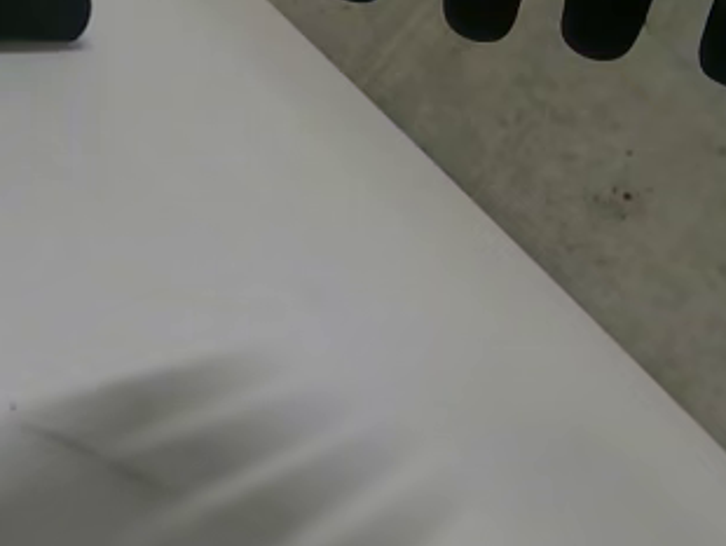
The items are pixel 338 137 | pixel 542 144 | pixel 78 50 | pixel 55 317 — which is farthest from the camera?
pixel 542 144

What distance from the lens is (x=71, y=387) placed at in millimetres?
233

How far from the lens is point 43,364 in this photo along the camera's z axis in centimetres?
23.4

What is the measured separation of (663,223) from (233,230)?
0.388 m

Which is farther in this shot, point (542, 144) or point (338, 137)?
point (542, 144)

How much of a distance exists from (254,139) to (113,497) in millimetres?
281

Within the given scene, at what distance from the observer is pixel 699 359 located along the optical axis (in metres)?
0.650

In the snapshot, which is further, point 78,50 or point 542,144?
point 542,144

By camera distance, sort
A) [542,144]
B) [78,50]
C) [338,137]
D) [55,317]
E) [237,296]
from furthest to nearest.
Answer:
[542,144] > [338,137] > [78,50] > [237,296] > [55,317]

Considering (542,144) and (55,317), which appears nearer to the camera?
(55,317)

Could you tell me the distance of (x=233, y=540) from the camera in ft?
0.749

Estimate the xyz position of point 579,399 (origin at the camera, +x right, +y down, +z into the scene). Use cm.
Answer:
(11.7, 6.9, 50.2)

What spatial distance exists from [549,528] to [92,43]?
289 millimetres

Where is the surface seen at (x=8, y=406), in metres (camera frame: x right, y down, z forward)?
(-0.085, 0.032, 0.214)

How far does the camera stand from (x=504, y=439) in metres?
0.390

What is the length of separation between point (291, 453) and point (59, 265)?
8.9cm

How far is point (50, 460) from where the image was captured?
0.209 m

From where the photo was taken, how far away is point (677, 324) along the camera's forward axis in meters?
0.654

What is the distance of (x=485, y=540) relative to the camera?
12.31 inches

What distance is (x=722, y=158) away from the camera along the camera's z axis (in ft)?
2.086

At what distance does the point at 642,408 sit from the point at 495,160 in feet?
0.735

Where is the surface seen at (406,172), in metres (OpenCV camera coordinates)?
(0.028, -0.067, 0.633)

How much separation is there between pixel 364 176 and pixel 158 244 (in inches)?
9.61
